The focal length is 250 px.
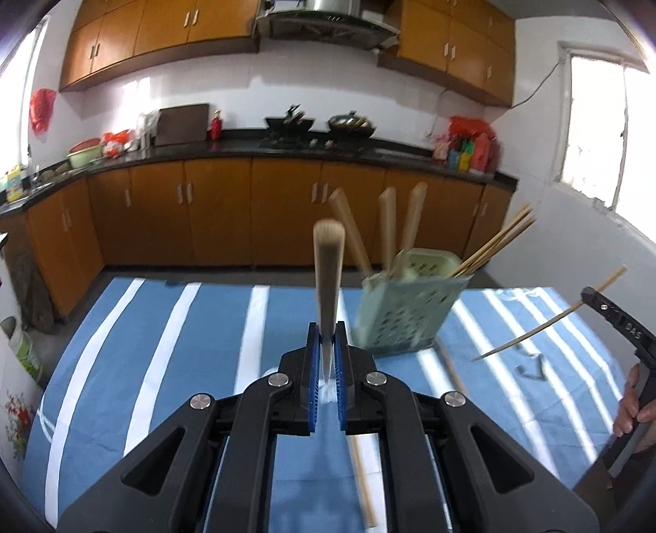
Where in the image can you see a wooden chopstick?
(328,279)

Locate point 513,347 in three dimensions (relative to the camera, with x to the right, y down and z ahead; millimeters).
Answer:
(361, 158, 375)

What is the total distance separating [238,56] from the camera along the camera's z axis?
1.25 metres

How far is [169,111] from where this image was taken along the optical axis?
130.7 centimetres

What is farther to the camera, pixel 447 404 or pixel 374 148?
pixel 374 148

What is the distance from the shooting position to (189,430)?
4.9cm

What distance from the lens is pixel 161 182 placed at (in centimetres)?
113.5

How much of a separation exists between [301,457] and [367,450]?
7.3 centimetres

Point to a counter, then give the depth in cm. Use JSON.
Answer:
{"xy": [246, 152], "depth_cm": 117.3}

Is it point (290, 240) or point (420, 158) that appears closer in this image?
point (290, 240)

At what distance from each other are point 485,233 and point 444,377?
183.3 cm

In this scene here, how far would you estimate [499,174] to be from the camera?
168.6cm

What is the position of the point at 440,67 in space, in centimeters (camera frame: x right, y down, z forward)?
(77.3, -135.8, 119.2)

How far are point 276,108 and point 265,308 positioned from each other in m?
1.66

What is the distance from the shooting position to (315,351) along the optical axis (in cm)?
9.7

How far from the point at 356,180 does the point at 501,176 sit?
136.2 centimetres

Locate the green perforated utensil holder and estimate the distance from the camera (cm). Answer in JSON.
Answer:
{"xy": [406, 304], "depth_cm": 29.5}

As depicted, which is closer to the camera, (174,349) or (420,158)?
(174,349)

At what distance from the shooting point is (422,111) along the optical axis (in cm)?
168.7

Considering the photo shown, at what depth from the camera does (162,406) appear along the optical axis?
8.82 inches
